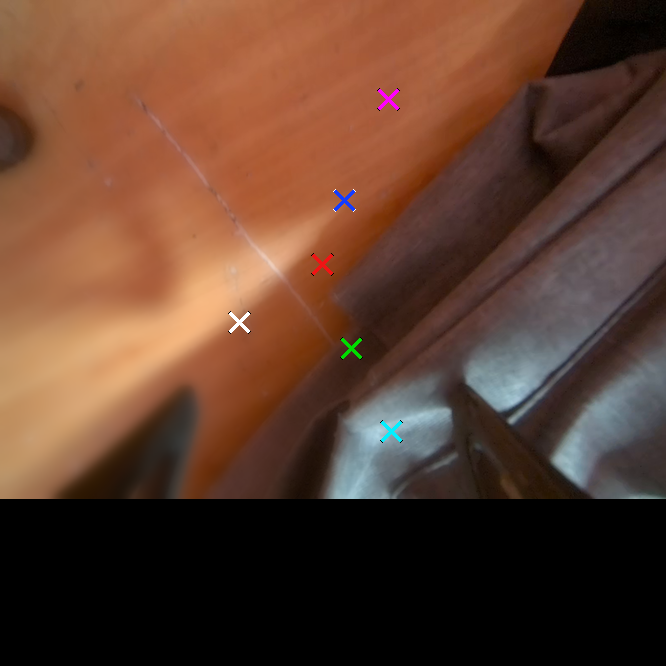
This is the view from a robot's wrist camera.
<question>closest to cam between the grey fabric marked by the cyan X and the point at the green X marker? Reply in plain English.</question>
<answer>The grey fabric marked by the cyan X, it seems.</answer>
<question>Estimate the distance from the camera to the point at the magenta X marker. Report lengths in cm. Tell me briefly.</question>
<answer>11.1 cm or so.</answer>
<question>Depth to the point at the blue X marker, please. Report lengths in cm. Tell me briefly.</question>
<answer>Roughly 11.8 cm.</answer>
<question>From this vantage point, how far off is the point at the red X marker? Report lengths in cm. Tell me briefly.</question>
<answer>Maybe 12.4 cm.</answer>
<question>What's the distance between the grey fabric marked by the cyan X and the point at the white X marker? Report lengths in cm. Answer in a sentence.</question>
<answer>The distance is about 7.3 cm.</answer>
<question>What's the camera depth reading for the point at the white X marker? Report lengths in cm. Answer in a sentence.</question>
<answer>It's about 12.3 cm away.</answer>
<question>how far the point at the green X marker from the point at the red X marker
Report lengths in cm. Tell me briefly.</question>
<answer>Just about 4.1 cm.</answer>
